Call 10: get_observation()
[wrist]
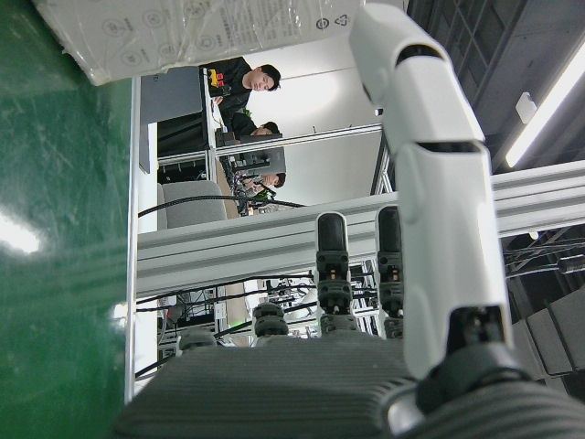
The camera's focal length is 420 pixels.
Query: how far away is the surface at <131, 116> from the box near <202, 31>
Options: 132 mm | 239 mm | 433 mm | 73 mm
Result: 132 mm
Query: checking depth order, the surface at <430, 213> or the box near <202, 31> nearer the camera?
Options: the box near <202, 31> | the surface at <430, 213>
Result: the surface at <430, 213>
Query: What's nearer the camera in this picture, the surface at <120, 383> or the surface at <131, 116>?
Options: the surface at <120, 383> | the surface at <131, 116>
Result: the surface at <120, 383>
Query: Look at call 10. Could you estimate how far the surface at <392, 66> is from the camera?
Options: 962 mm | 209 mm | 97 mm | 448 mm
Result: 97 mm
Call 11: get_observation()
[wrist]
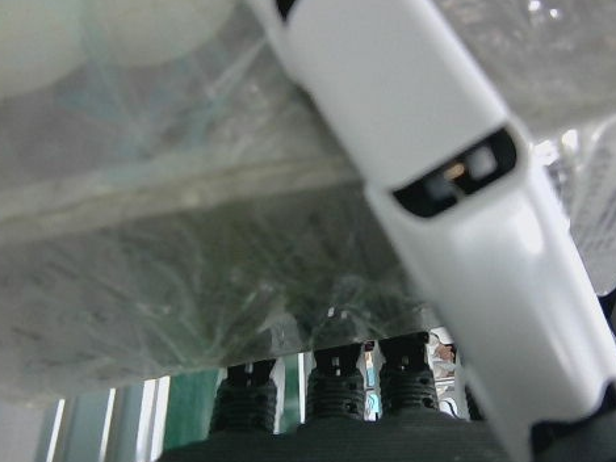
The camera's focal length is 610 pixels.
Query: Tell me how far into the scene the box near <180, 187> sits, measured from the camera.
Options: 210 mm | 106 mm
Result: 106 mm
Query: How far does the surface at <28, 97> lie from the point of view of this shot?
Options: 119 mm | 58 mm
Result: 119 mm
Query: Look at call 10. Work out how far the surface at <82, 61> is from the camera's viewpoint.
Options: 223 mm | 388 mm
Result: 223 mm
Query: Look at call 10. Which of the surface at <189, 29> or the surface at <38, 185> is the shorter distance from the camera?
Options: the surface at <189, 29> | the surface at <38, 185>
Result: the surface at <38, 185>
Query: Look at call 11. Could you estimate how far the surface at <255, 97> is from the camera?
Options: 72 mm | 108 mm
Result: 108 mm
